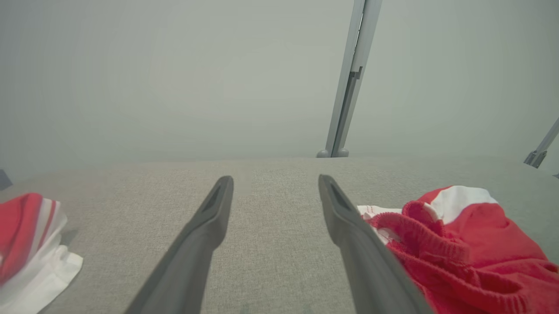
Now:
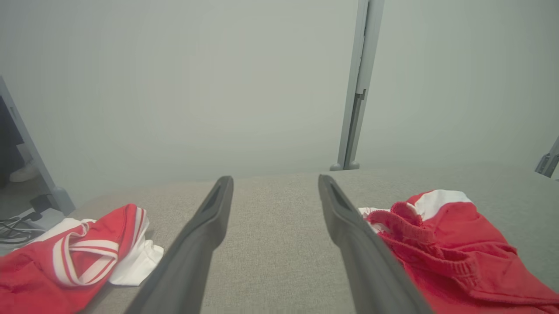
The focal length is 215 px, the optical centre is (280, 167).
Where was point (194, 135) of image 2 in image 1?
[159, 108]
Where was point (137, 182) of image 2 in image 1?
[91, 162]
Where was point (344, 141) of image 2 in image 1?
[334, 126]
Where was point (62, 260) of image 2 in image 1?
out of view
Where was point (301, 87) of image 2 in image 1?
[289, 58]
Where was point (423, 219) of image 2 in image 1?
[444, 224]
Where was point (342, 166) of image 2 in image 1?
[330, 153]
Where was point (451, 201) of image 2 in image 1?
[476, 202]
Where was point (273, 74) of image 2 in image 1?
[257, 39]
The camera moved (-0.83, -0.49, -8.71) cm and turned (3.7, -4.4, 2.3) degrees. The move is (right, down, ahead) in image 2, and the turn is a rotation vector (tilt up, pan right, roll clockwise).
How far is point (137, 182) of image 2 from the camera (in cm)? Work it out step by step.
Match in image 1: (91, 162)
Lens distortion: too large to triangulate
Depth: about 72.0 cm
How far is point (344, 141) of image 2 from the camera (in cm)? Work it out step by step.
Match in image 1: (334, 126)
Lens distortion: small
Without the rotation = (334, 126) rotated by (-3.7, 4.4, -2.3) degrees = (350, 137)
Parallax in x = 350 - 344 = 6 px, too small to triangulate
Depth: about 77.8 cm
